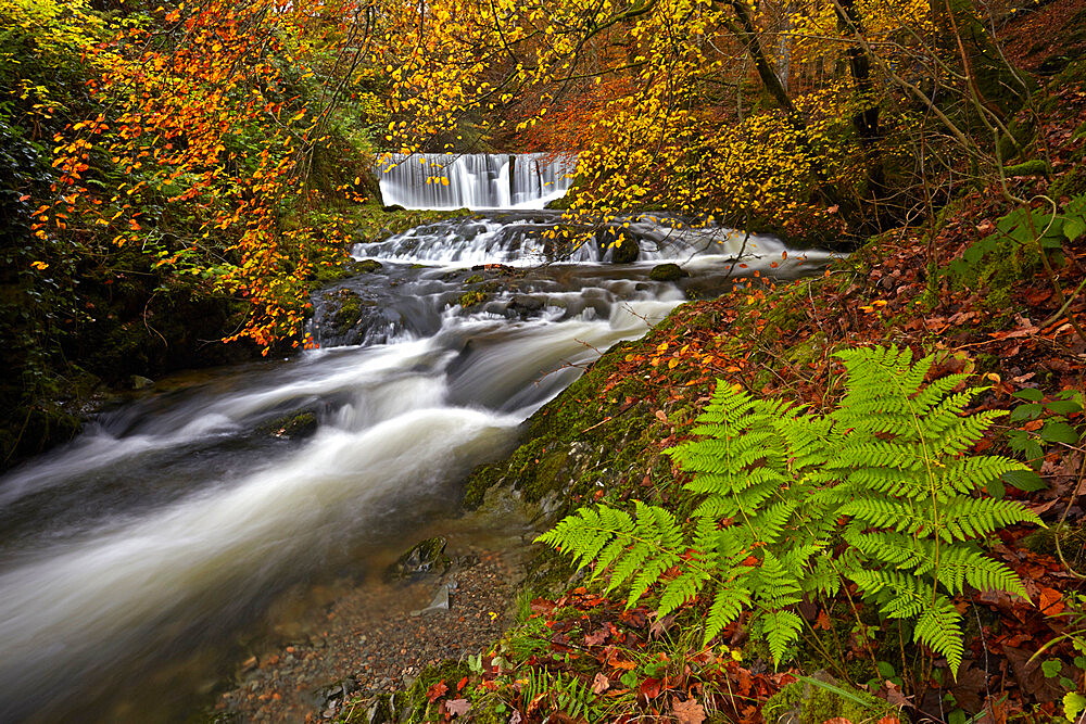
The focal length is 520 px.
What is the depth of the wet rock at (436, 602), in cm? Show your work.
Opposite edges: (413, 616), (450, 583)
Actual span: about 34.8 cm
Span in pixels = sqrt((450 - 413)^2 + (616 - 583)^2) = 50 px
Depth = focal length * actual span / span in pixels = 520 * 34.8 / 50 = 361.9 cm
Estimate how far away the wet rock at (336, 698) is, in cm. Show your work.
Opposite edges: (317, 711), (355, 677)
Actual span: about 29.7 cm
Span in pixels = sqrt((355 - 317)^2 + (711 - 677)^2) = 51 px
Depth = focal length * actual span / span in pixels = 520 * 29.7 / 51 = 302.8 cm
